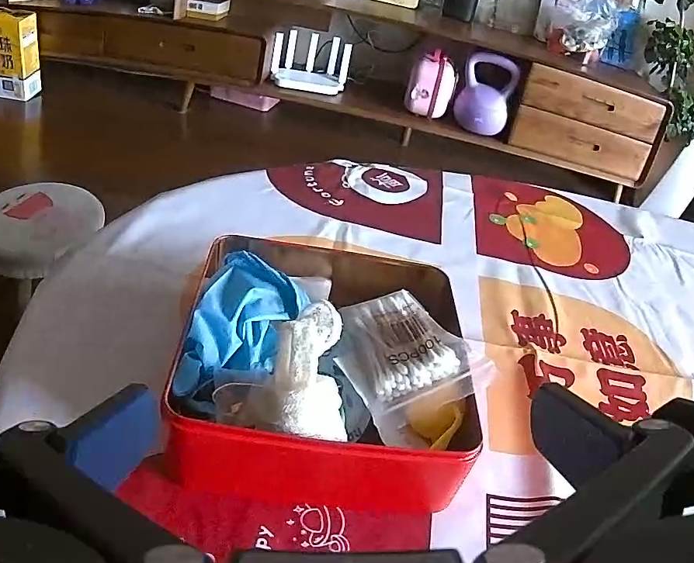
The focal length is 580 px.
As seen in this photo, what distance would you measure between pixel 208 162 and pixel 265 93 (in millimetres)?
352

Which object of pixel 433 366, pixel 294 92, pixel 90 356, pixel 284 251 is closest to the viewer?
pixel 433 366

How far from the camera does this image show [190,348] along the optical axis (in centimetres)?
36.2

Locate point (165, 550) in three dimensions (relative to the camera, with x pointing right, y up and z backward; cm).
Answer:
(-2.2, -3.3, -6.3)

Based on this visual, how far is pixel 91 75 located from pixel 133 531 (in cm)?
240.0

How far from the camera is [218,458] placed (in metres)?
0.307

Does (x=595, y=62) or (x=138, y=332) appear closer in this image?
(x=138, y=332)

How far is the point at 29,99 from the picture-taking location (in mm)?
1842

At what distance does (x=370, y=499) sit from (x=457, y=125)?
171.4 centimetres

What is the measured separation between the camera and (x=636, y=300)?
1.951 ft

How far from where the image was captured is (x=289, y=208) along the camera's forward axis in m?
0.608

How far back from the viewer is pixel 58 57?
6.048 feet

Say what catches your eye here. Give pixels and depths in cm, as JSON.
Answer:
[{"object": "blue cloth", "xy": [237, 315], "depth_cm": 38.0}, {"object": "red towel", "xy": [287, 519], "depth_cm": 32.3}, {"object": "red tin", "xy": [322, 463], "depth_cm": 30.7}]

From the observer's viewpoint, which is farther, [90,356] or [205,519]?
[90,356]

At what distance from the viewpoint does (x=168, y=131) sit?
183.3 centimetres

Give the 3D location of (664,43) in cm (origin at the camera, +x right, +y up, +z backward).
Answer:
(113.4, 83.0, -171.7)

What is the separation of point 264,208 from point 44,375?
0.299 meters

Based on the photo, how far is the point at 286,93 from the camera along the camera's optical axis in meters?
1.882
